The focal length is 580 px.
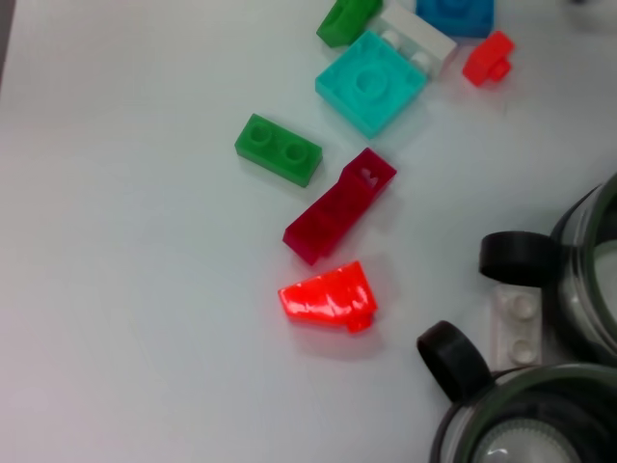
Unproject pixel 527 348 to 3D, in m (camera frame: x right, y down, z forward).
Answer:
(0.074, 0.039, 0.204)

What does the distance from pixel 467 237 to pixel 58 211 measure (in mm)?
158

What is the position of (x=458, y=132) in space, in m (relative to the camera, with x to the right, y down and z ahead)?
(0.058, -0.041, 0.237)

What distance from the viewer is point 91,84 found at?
0.24 meters

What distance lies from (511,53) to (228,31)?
0.12 metres

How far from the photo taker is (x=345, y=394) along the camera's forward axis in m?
0.21

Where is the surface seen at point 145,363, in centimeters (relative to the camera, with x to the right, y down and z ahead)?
(-6.1, 4.6, 21.2)

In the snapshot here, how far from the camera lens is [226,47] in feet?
0.81

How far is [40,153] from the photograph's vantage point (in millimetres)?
234

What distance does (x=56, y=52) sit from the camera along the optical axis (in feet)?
0.81

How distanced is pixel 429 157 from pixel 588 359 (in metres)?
0.09

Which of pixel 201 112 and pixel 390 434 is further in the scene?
pixel 201 112

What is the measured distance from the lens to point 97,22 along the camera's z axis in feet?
0.82

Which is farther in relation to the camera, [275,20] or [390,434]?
[275,20]

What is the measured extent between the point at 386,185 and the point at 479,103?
0.183 feet

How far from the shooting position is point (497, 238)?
0.634 ft

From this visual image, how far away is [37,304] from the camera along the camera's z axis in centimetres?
21.8

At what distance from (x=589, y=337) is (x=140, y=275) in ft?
0.51

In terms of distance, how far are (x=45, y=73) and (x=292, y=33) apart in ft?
0.34

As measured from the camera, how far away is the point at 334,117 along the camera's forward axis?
23.9 cm
